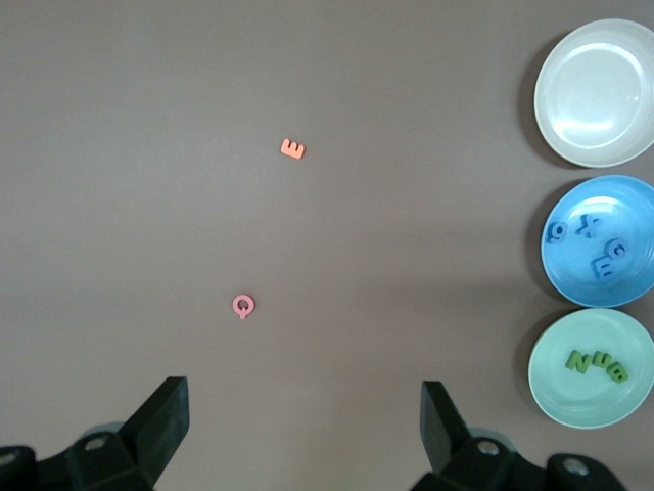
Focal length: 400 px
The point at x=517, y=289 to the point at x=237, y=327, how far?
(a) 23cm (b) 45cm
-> b
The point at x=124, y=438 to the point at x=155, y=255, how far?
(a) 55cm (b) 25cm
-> a
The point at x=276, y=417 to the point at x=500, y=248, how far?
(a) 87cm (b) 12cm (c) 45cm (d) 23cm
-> c
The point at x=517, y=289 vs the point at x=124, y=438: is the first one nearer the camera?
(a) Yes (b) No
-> b
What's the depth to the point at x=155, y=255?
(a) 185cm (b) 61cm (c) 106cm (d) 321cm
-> b
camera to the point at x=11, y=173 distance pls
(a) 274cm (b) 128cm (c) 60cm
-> c
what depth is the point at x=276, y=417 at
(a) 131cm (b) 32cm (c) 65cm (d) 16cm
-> c
